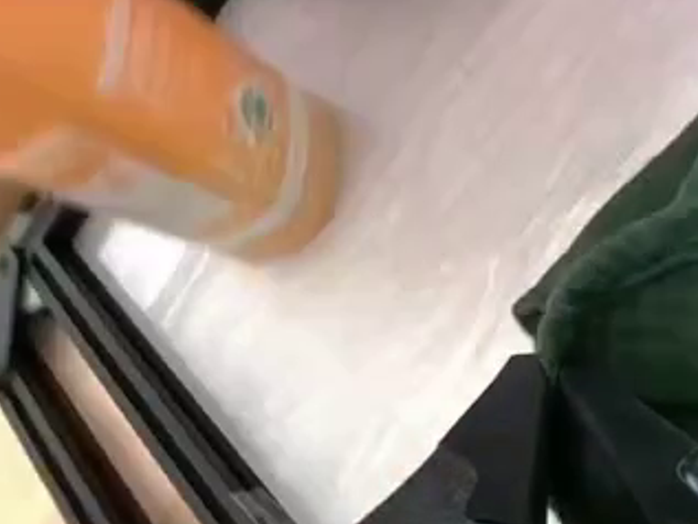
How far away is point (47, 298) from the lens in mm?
390

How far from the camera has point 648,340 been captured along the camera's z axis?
100 millimetres

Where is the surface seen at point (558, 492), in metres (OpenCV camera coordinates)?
(0.027, 0.030, 0.089)

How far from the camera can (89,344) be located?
363mm

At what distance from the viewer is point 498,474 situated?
67 mm

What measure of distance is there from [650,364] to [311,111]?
0.219 metres

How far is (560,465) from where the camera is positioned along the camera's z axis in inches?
3.44

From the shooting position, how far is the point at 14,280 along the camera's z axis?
0.403 m

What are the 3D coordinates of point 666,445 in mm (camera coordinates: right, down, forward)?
(33, 19, 69)

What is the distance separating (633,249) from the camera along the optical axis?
99mm

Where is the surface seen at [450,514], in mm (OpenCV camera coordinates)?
(9, 22, 61)

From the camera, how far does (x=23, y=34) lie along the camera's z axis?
0.709 ft

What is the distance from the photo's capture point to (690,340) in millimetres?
99
